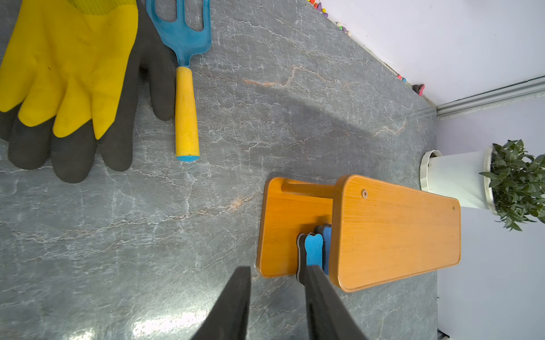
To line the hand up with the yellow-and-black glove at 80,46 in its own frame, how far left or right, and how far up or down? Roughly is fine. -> left by 17 centimetres, then up by 10 centimetres
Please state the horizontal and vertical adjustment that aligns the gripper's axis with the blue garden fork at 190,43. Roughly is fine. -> left by 10 centimetres, then up by 11 centimetres
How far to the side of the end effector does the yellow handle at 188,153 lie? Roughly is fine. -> left by 10 centimetres
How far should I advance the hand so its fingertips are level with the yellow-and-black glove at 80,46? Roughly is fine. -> approx. 13 centimetres
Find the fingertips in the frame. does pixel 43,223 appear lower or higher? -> higher
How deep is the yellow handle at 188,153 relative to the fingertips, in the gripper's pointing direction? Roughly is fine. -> approx. 13 centimetres
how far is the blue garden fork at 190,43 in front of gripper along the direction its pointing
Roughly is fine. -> approx. 21 centimetres
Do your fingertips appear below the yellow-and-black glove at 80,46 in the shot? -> yes
